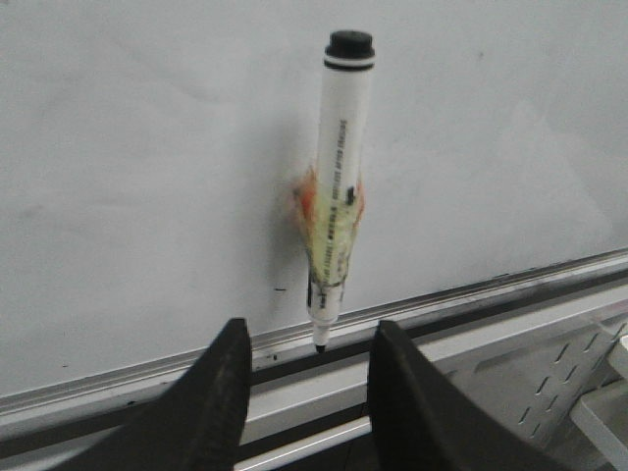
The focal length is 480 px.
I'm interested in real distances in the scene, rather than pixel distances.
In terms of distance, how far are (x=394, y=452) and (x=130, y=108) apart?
11.2 centimetres

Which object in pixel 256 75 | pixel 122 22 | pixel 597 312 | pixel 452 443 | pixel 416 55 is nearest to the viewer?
pixel 452 443

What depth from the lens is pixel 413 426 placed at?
92mm

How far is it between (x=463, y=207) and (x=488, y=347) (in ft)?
0.43

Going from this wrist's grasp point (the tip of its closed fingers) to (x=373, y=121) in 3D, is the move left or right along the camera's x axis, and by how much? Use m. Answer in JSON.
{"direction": "right", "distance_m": 0.022}

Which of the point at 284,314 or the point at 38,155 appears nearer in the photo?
the point at 38,155

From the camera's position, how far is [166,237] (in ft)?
0.55

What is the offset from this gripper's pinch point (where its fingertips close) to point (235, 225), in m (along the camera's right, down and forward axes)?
(-0.029, -0.030, 0.060)

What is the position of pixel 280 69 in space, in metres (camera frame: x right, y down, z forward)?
(-0.011, -0.046, 0.152)

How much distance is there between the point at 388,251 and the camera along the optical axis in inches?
8.94

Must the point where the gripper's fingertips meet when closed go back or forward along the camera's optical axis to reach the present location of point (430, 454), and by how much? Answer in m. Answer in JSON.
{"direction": "back", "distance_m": 0.034}

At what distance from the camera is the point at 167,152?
150 millimetres

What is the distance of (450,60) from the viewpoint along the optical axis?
0.595 feet

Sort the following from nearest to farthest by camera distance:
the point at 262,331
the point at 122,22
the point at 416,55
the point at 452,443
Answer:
the point at 452,443
the point at 122,22
the point at 416,55
the point at 262,331

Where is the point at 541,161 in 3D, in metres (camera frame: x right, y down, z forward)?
(0.113, -0.027, 0.244)

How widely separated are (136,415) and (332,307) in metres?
0.13

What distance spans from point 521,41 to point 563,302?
0.24m

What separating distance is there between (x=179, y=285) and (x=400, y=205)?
99 millimetres

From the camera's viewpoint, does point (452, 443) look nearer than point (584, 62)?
Yes

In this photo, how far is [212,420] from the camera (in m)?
0.09

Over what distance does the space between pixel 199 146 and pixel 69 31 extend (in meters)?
0.05

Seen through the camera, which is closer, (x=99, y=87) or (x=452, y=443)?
(x=452, y=443)

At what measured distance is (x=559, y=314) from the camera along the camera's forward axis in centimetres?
35.9

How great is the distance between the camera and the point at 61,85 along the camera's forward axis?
0.420 ft

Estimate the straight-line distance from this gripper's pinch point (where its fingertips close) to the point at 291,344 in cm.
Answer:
11.5

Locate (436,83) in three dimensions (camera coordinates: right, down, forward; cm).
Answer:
(4.6, -5.0, 18.4)

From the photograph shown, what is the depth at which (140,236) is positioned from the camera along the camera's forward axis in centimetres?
16.2
